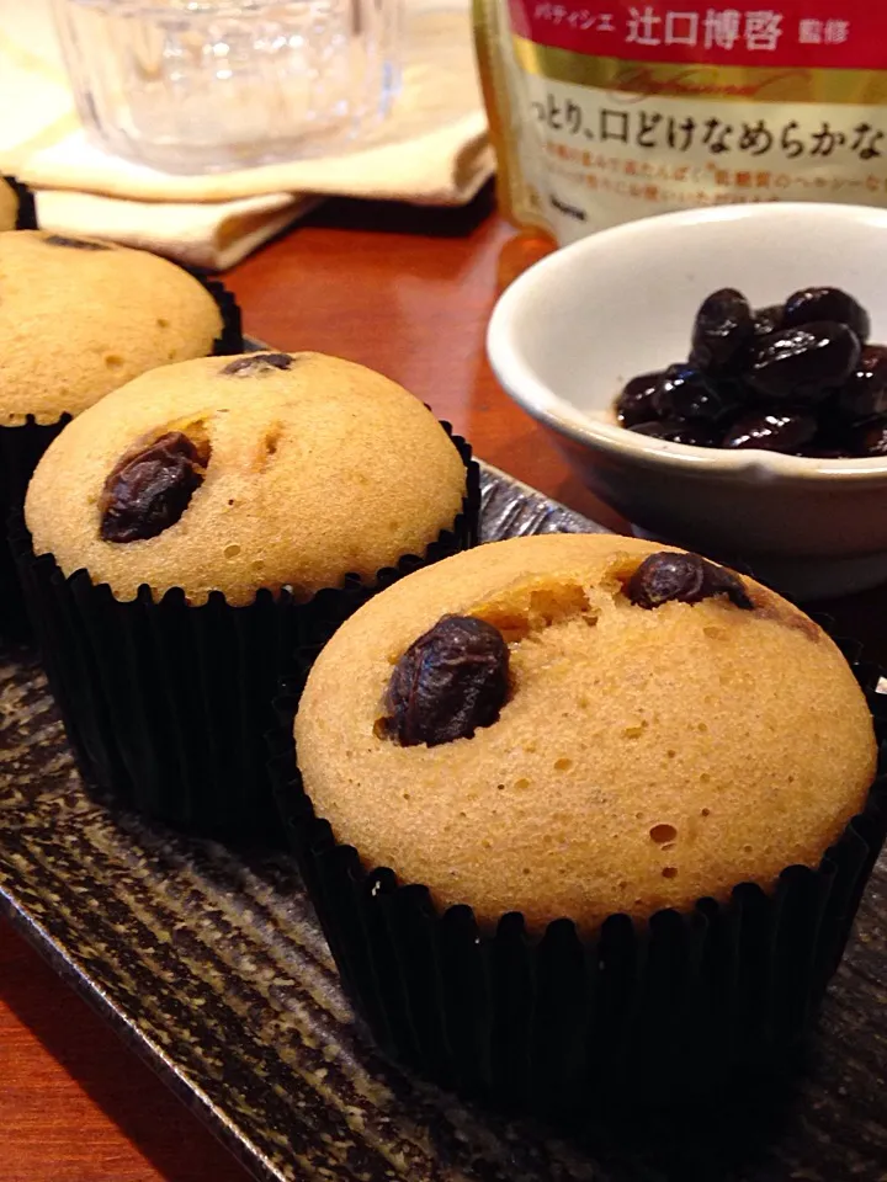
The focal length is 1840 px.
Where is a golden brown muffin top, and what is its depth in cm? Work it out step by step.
Pixel: (591, 741)
Edge pixels: (296, 736), (872, 741)
Apparent size = sqrt((872 - 296)^2 + (741 - 736)^2) = 576 px
Actual size ≈ 6.4 cm
Depth = focal length * actual size / apparent size = 1840 * 6.4 / 576 = 20.4 cm
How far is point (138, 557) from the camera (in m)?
0.241
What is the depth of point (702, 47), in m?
0.317
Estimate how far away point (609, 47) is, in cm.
32.7
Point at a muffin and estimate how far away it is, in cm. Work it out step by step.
Pixel: (222, 560)
Edge pixels: (81, 767), (355, 365)
Apparent size = sqrt((355 - 81)^2 + (767 - 365)^2) = 486 px
Actual size ≈ 6.5 cm
Depth = focal length * actual size / apparent size = 1840 * 6.5 / 486 = 24.6 cm
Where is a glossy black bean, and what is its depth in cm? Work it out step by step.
Pixel: (803, 362)
Edge pixels: (747, 379), (859, 345)
Apparent size = sqrt((859 - 747)^2 + (379 - 345)^2) = 117 px
Actual size ≈ 1.7 cm
Depth = focal length * actual size / apparent size = 1840 * 1.7 / 117 = 26.7 cm
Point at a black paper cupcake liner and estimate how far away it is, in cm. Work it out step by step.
Pixel: (189, 683)
Edge pixels: (67, 728), (473, 543)
Apparent size = sqrt((473 - 67)^2 + (728 - 543)^2) = 446 px
Actual size ≈ 6.0 cm
Depth = focal length * actual size / apparent size = 1840 * 6.0 / 446 = 24.8 cm
